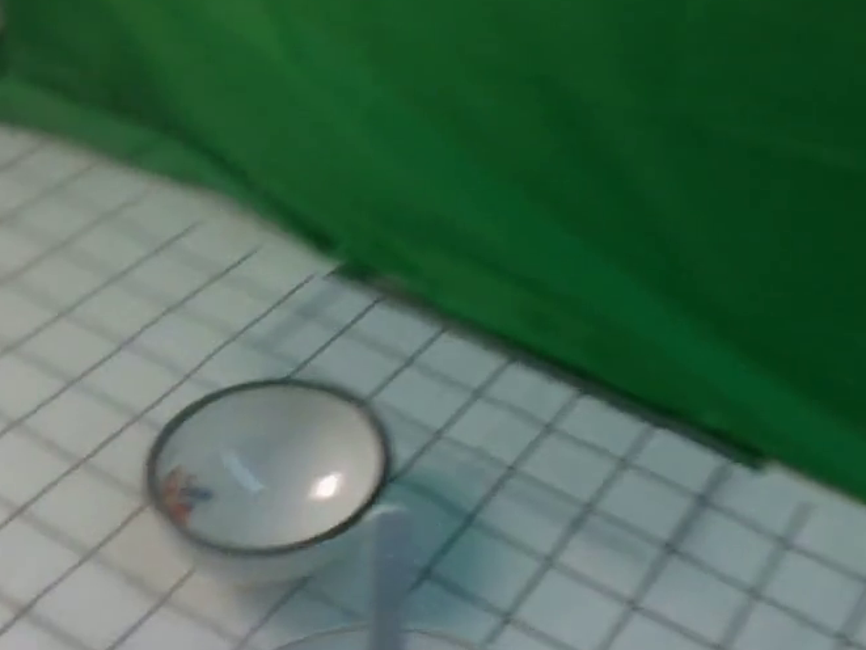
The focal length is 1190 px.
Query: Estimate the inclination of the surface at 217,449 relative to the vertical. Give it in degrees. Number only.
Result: 46
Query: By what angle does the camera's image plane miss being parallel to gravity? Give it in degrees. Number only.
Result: 42
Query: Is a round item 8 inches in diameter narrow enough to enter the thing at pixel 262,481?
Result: no
